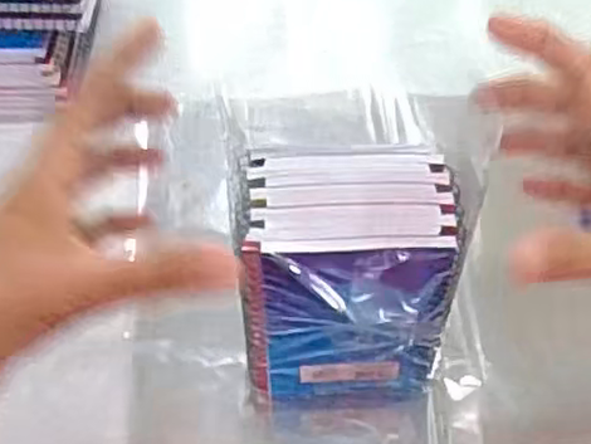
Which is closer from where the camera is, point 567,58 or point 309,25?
point 567,58

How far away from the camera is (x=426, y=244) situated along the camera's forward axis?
34.8 cm

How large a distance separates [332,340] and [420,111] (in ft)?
0.701

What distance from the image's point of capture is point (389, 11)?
0.648 meters

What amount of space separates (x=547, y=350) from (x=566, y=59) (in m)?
0.184

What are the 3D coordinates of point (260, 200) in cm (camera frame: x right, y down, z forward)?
(-1.4, -0.9, 36.0)

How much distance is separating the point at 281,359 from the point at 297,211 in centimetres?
9.0

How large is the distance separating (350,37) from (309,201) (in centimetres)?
30.3

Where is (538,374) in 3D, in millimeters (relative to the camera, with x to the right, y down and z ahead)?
(135, 84, 458)

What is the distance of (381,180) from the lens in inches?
14.60

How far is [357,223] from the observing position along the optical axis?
0.357 metres

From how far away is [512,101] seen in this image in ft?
1.241

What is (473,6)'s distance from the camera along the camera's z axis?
2.113ft

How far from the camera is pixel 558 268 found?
30.9 cm

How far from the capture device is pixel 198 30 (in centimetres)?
61.4

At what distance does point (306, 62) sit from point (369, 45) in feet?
0.163

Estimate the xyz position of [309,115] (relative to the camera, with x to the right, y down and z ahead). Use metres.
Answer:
(0.010, -0.068, 0.548)

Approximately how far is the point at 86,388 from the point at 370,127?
0.781 feet

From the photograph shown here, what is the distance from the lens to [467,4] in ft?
2.118
